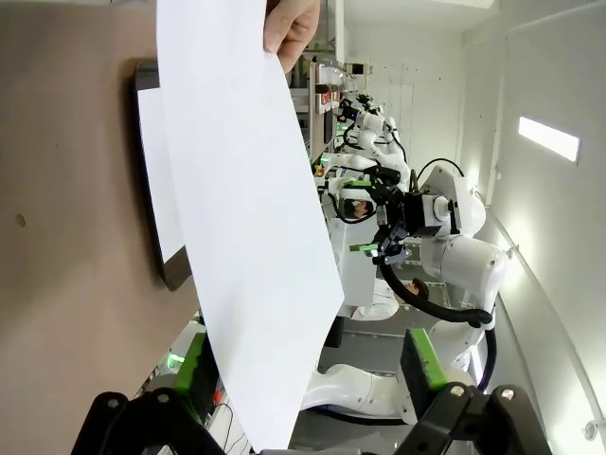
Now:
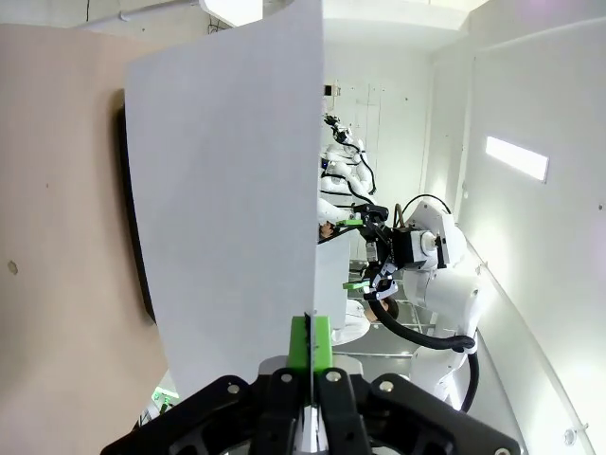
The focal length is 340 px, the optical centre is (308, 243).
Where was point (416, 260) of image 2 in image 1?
[427, 224]
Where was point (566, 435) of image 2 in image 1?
[587, 429]
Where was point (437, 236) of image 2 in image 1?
[450, 200]
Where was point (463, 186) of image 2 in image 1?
[496, 167]
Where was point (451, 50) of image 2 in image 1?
[483, 30]
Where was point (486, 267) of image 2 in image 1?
[517, 251]
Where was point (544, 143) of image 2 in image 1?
[577, 125]
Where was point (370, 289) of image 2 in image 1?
[379, 253]
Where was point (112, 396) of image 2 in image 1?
[117, 356]
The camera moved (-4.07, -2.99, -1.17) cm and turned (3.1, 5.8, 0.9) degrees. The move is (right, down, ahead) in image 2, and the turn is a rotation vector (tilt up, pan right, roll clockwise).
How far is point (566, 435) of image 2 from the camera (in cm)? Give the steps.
Same point in image 1: (587, 429)
Lens distortion: too large to triangulate
Depth by eye ≈ 145.5 cm
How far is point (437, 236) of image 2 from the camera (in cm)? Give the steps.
Same point in image 1: (450, 200)
Lens distortion: too large to triangulate
Depth by eye ≈ 51.5 cm
